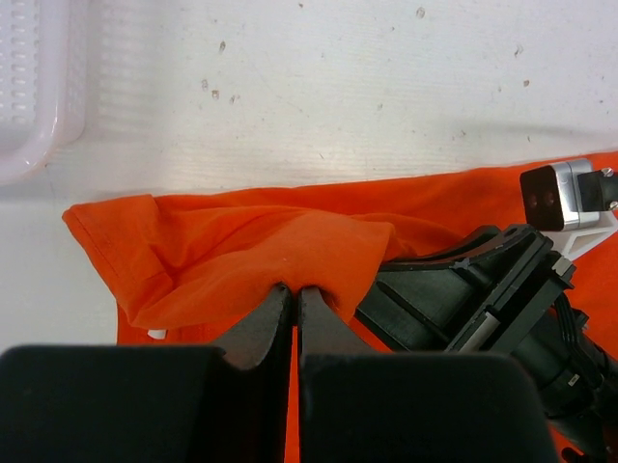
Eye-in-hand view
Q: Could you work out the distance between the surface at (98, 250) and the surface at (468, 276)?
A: I get 25.1 cm.
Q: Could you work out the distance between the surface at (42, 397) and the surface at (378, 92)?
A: I get 31.5 cm.
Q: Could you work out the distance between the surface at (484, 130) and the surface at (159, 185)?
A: I get 27.3 cm.
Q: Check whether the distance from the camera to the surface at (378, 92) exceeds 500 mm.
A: No.
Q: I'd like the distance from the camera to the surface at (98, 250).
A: The depth is 27.3 cm.
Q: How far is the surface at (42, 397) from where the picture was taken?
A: That's 3.0 cm.
